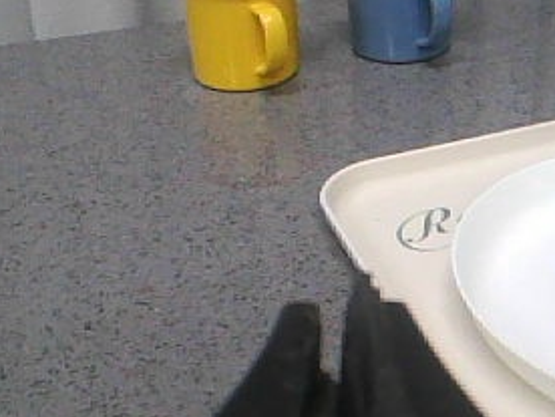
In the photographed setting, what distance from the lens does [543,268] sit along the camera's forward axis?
1.342 feet

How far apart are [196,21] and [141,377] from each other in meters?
0.279

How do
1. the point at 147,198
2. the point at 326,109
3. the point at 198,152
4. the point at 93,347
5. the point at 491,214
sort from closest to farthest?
the point at 93,347
the point at 491,214
the point at 147,198
the point at 198,152
the point at 326,109

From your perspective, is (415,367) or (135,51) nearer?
(415,367)

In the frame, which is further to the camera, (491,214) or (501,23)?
(501,23)

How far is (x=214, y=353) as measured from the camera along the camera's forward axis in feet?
1.270

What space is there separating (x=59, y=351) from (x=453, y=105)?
275 millimetres

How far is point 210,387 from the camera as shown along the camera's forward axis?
37.0 cm

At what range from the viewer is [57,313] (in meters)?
0.421

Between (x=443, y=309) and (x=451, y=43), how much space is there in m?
0.301

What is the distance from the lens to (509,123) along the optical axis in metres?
0.537

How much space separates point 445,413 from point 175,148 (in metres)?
0.464

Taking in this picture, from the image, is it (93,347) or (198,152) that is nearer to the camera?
(93,347)

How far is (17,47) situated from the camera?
710mm

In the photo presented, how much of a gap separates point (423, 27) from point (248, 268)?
24.5cm

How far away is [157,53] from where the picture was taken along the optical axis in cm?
67.6

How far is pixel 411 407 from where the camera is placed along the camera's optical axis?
0.300ft

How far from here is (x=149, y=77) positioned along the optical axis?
2.102 feet

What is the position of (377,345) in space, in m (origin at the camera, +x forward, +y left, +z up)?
(0.105, -0.011, -0.014)

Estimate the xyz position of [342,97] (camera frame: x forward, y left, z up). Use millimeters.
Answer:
(587, -39, 66)

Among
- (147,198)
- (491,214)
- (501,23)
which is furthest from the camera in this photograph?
(501,23)

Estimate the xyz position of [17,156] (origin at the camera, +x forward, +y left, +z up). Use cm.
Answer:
(55.3, 14.2, 2.9)

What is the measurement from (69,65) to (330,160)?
236 millimetres
